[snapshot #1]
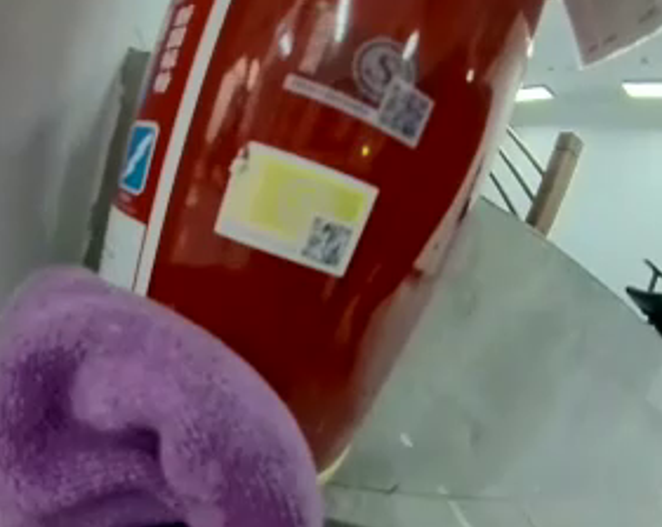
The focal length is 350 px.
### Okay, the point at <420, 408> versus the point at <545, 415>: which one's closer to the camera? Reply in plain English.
The point at <420, 408>, it seems.

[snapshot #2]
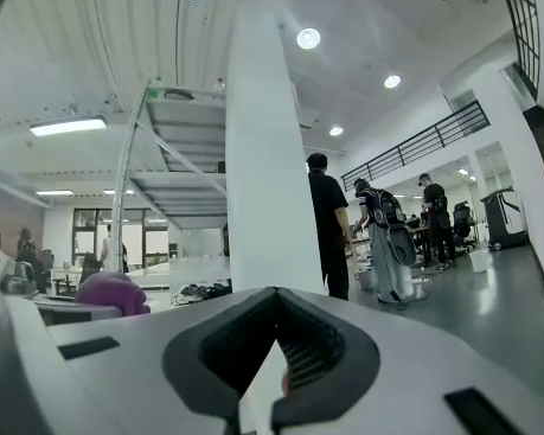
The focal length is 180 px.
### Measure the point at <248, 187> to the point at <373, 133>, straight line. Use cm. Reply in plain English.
Approximately 706.1 cm.

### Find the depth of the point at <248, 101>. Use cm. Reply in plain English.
It's about 55.6 cm away.

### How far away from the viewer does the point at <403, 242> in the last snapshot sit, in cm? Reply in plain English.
About 158.7 cm.

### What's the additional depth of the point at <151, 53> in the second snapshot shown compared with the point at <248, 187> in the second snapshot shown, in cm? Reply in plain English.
Approximately 56.7 cm.

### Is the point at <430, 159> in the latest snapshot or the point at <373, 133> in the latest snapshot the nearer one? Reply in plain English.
That's the point at <430, 159> in the latest snapshot.

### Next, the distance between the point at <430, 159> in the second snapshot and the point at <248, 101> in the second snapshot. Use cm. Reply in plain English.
About 576.6 cm.

